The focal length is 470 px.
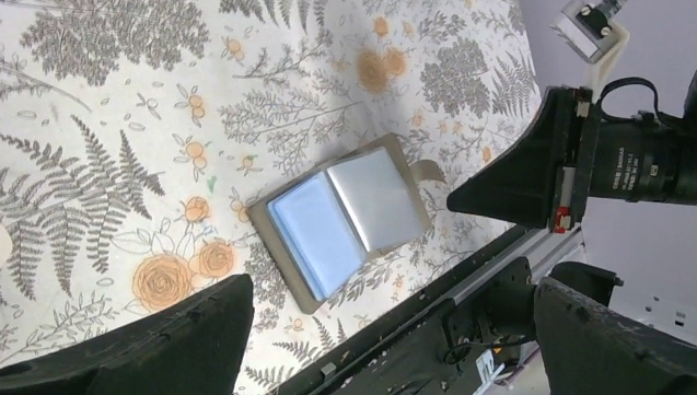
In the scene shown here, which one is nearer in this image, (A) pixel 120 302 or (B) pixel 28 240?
(B) pixel 28 240

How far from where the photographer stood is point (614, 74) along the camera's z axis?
682mm

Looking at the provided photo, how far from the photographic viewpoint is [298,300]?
15.79 inches

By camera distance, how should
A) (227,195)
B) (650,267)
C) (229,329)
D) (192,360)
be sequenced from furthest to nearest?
(650,267), (227,195), (229,329), (192,360)

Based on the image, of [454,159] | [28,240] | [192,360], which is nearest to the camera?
[192,360]

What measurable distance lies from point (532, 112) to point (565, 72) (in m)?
0.08

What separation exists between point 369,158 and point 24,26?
0.25 m

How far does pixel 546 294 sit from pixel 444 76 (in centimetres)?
48.5

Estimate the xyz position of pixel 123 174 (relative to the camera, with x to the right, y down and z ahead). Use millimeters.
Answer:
(-148, -15, 329)

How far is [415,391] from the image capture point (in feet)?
1.56

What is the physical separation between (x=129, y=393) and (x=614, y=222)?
0.82 m

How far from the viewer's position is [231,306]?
0.13 m

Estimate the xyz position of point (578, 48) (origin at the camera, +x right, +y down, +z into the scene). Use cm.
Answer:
(15.3, -9.9, 30.3)

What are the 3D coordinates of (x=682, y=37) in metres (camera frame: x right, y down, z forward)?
(0.456, -0.220, 0.609)

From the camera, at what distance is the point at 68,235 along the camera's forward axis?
304mm

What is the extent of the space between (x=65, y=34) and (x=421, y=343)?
403 mm

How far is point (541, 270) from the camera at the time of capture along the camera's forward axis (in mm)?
682

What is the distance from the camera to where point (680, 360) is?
7.4 centimetres

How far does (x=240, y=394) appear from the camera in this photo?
358mm

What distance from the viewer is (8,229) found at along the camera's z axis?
0.29 metres

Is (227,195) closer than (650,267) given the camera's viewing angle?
Yes

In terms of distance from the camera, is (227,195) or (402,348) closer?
(227,195)

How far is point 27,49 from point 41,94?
1.06 inches
